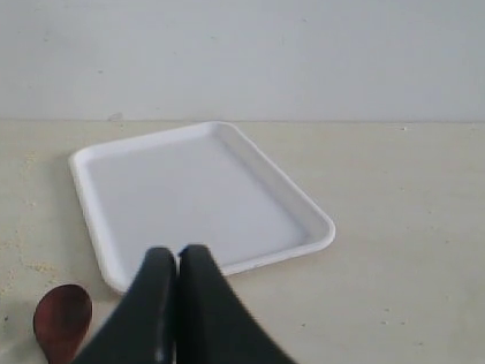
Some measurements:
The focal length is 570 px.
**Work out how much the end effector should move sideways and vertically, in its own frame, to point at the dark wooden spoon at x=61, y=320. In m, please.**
0.08m to the left, 0.19m down

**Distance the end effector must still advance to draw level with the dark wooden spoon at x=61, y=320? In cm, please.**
23cm

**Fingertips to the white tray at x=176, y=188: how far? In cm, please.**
45cm

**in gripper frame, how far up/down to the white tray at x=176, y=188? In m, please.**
0.18m down

